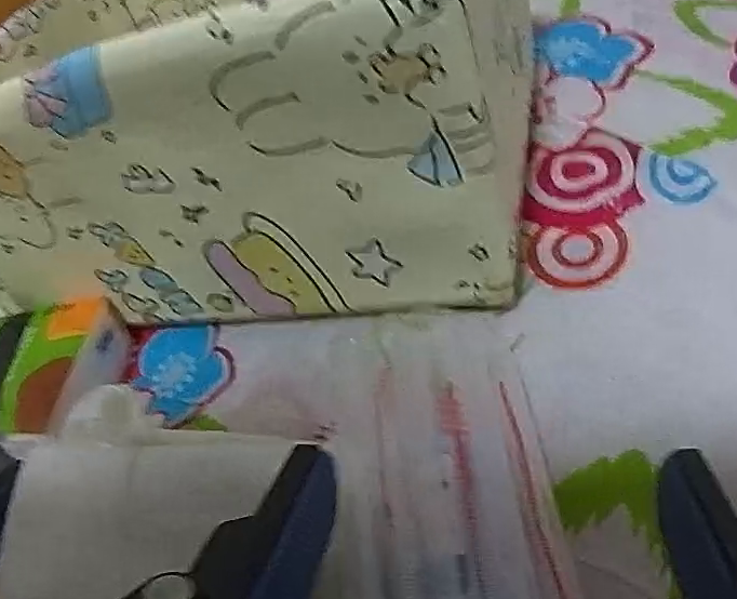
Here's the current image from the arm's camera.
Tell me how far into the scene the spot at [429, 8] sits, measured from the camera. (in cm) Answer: 11.9 centimetres
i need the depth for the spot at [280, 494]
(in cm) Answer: 10.5 centimetres
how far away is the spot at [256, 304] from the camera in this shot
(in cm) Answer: 19.5 centimetres
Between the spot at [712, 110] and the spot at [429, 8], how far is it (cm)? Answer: 15.1 centimetres
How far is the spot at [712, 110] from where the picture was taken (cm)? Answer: 21.5 centimetres
